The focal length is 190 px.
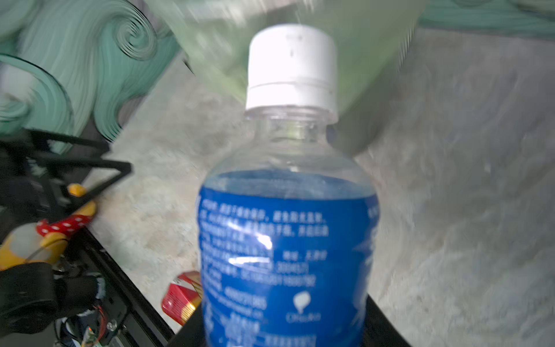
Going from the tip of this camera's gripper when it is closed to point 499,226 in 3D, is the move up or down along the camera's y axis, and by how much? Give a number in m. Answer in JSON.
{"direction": "down", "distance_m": 0.021}

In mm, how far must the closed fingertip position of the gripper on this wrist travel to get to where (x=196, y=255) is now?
340

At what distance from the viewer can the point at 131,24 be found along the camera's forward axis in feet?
1.78

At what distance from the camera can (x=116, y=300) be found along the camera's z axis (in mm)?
372

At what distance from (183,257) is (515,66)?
67.4cm

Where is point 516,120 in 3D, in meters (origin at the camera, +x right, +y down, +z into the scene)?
(0.361, -0.074, 0.303)

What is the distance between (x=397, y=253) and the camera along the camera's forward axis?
0.29 metres

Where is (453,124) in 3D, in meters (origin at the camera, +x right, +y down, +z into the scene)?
(0.281, -0.072, 0.326)

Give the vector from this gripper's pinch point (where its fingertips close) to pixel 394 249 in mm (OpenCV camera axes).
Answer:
(163, 59, 196)

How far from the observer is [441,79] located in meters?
0.36

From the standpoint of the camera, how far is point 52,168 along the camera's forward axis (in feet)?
0.63

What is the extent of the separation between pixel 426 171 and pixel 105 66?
79.1cm

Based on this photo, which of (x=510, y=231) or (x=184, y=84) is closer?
(x=510, y=231)

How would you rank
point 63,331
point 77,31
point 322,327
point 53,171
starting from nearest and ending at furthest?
point 322,327 < point 53,171 < point 63,331 < point 77,31

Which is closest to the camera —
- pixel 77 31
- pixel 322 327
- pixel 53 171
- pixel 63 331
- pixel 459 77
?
pixel 322 327

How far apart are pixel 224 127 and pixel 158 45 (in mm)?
401

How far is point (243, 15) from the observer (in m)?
0.10

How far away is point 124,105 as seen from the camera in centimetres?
59.3

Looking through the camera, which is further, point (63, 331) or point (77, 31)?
point (77, 31)

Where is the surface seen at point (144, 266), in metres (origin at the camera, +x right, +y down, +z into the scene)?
(-0.284, 0.181, 0.395)

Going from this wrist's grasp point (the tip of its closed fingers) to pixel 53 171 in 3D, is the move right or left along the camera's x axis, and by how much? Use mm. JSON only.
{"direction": "left", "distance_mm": 227}

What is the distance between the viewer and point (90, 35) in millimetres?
484

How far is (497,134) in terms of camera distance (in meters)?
0.30

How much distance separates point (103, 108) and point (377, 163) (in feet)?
2.39

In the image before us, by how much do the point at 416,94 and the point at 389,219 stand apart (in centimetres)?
22.4

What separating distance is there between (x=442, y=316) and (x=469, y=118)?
0.29 metres
